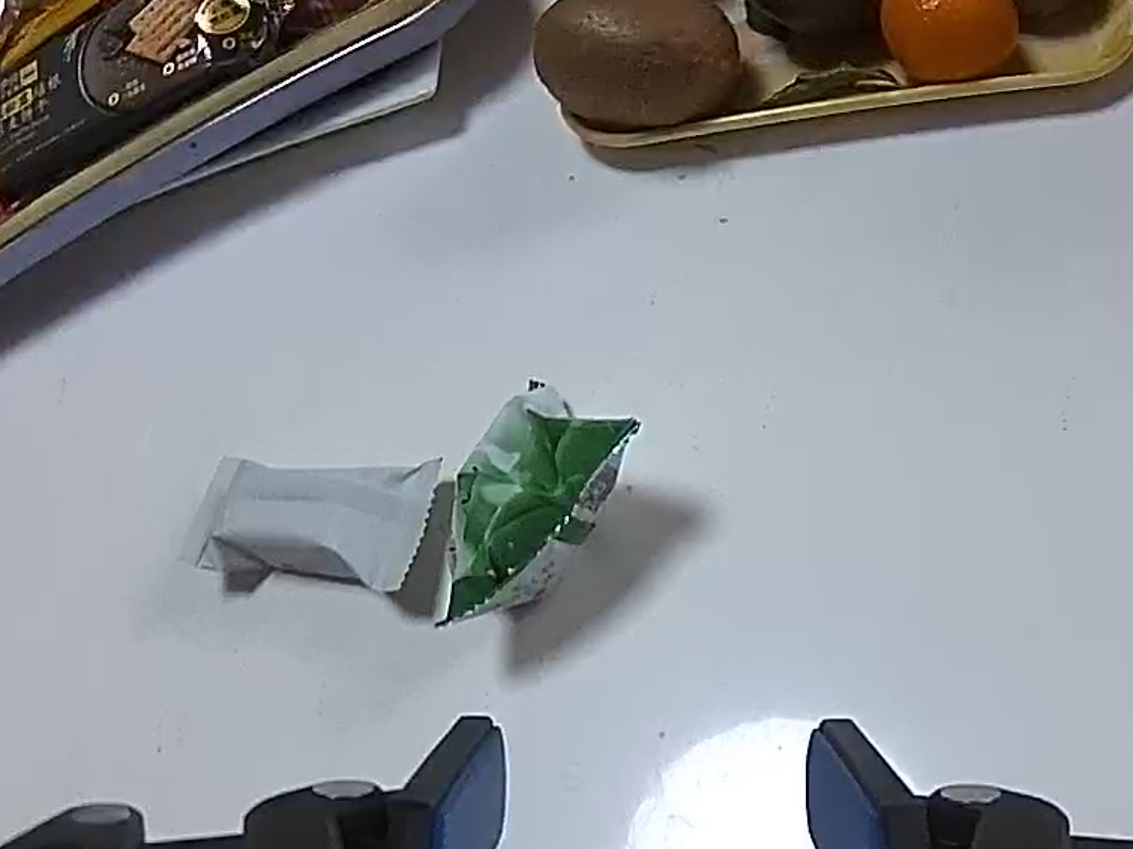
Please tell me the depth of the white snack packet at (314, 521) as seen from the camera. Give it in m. Somewhere near 0.292 metres.
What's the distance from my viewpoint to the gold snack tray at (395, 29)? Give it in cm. About 35.6 centimetres from the camera.
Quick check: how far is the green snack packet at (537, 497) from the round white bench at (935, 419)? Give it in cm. About 10.1 centimetres apart.
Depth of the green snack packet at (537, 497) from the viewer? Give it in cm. Its depth is about 26.5 centimetres.
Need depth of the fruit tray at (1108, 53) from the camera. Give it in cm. Maybe 30.5 centimetres.
